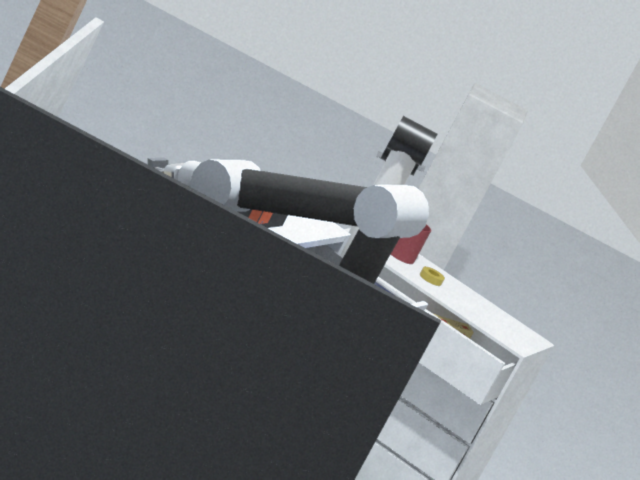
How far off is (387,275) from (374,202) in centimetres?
181.2

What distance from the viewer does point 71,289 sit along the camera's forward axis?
470.2 cm

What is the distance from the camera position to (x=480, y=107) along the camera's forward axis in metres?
7.537

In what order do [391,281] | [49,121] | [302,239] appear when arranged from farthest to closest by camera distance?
[391,281] → [302,239] → [49,121]

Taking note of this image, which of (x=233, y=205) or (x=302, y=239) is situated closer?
(x=233, y=205)

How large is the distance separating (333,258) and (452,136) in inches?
88.62

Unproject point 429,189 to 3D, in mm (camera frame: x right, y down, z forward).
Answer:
(327, -151, 7632)

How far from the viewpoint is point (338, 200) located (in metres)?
4.695

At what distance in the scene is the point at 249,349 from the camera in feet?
15.344

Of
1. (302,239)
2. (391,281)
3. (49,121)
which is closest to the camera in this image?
(49,121)

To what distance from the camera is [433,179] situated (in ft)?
25.004

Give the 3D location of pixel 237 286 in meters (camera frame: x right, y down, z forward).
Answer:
(-0.150, 0.085, 4.647)

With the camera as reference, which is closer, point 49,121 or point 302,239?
point 49,121

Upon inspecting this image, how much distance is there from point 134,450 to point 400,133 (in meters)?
0.991

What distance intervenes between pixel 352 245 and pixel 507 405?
67.40 inches

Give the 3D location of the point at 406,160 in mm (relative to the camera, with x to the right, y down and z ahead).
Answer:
(182, -167, 5371)

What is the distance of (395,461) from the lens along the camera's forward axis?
20.896 feet

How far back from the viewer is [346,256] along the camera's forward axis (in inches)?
185.82

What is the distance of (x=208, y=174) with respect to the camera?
477.0cm

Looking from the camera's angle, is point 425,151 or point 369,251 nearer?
point 369,251

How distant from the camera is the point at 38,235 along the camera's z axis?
15.364ft

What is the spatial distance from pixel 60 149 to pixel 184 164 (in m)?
0.342

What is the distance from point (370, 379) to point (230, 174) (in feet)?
1.527
